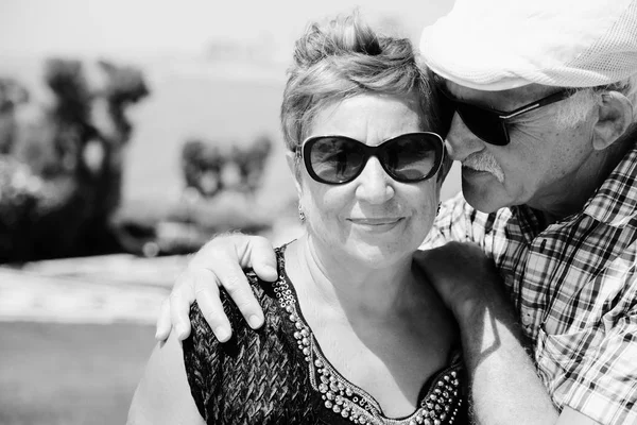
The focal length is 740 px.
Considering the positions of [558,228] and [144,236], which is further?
[144,236]

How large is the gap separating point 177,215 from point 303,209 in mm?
4884

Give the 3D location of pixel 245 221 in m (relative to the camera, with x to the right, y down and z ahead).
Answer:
(-0.71, 0.09, 7.24)

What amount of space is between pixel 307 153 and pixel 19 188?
5.48 m

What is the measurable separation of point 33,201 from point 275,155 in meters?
2.34

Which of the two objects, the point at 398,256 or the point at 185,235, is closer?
the point at 398,256

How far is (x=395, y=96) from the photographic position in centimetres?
220

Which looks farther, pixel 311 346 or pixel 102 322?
pixel 102 322

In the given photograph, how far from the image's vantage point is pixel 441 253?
8.70ft

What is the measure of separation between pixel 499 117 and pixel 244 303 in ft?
3.19

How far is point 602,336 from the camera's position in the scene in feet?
7.13

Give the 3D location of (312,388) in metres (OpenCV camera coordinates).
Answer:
(-0.02, 0.51, 2.15)

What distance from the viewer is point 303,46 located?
2281 millimetres

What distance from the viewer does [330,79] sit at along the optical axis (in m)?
2.19

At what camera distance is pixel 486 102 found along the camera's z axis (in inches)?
91.0

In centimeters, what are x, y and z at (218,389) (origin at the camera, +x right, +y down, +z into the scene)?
(-29, 51, 213)

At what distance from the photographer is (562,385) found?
7.41ft

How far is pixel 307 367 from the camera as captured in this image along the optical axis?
2.18m

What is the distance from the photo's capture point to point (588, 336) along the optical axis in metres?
2.20

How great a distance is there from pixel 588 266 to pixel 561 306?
0.51 feet

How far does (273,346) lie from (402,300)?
0.53m
